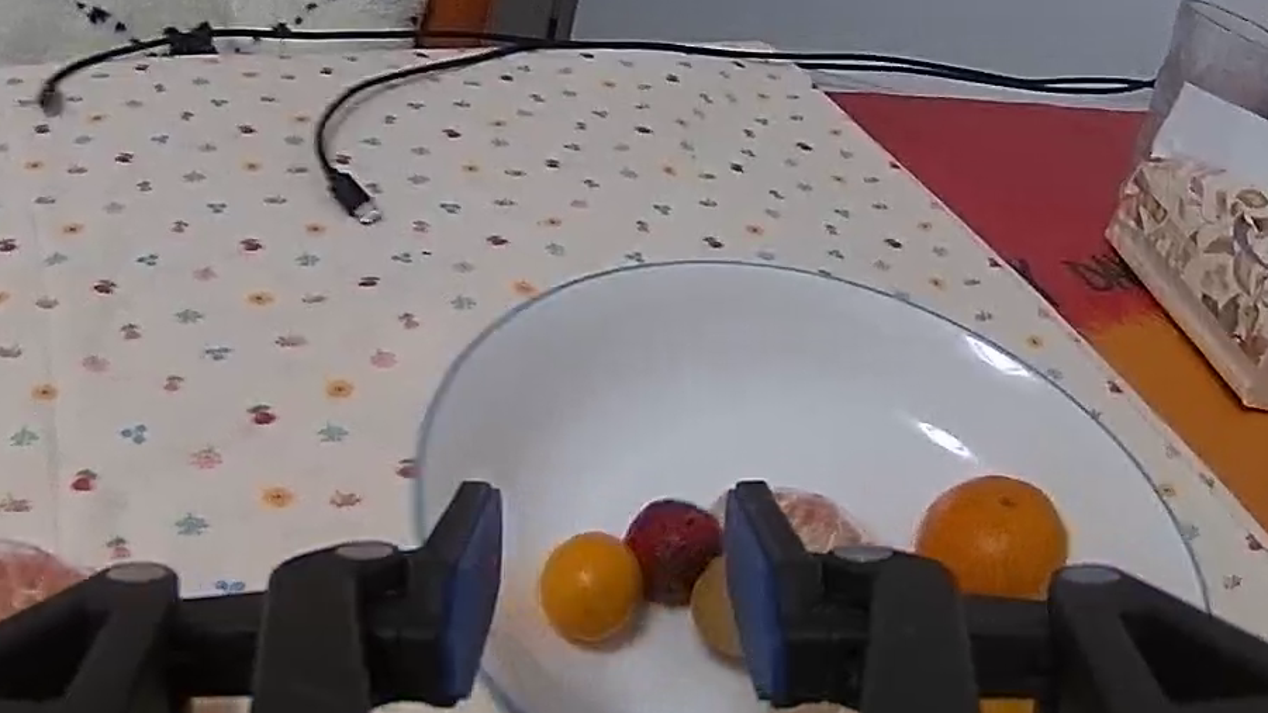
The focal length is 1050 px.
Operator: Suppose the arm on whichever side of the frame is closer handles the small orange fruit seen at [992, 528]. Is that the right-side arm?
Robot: Yes.
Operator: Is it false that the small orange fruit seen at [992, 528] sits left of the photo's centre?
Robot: Yes.
